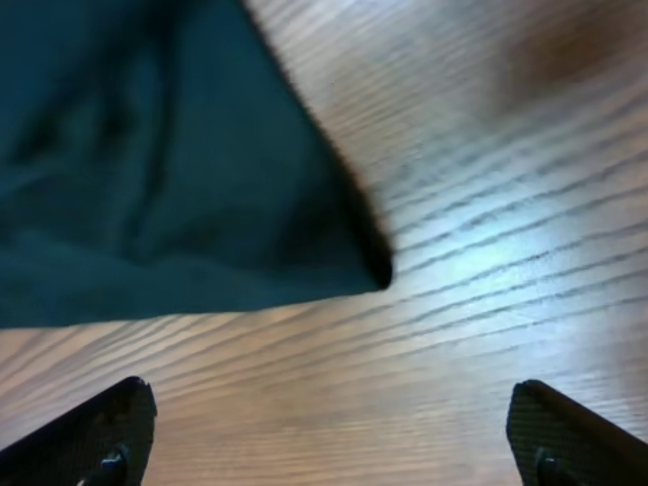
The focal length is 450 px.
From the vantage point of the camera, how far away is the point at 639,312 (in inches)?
5.85

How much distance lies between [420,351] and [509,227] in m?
0.07

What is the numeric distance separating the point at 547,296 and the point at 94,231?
186mm

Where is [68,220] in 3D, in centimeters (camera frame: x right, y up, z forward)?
(-11.4, 1.0, 20.0)

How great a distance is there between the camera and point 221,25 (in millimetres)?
135

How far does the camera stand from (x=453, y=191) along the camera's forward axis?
0.14 metres

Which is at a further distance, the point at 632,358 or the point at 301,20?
the point at 632,358

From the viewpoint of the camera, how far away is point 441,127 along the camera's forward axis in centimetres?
13.4

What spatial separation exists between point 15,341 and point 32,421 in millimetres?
96

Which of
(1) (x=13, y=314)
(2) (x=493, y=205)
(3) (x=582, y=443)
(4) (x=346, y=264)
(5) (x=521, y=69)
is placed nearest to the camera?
(3) (x=582, y=443)

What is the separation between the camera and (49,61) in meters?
0.16

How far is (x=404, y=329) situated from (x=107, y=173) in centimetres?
13.5

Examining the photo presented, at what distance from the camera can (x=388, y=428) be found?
0.22m

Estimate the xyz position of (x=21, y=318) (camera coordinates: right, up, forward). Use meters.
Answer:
(-0.171, -0.042, 0.254)

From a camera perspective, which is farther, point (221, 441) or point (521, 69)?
point (221, 441)

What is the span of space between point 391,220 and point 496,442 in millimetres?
124

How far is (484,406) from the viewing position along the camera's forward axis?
0.19 metres

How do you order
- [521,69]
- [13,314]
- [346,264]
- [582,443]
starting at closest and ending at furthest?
[582,443], [521,69], [346,264], [13,314]

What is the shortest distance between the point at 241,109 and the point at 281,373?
0.424 ft

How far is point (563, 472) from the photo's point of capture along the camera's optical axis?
7.7cm

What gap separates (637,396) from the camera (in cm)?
16.8

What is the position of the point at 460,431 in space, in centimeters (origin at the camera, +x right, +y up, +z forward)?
(6.4, -8.8, 20.7)

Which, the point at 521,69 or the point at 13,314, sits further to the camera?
the point at 13,314
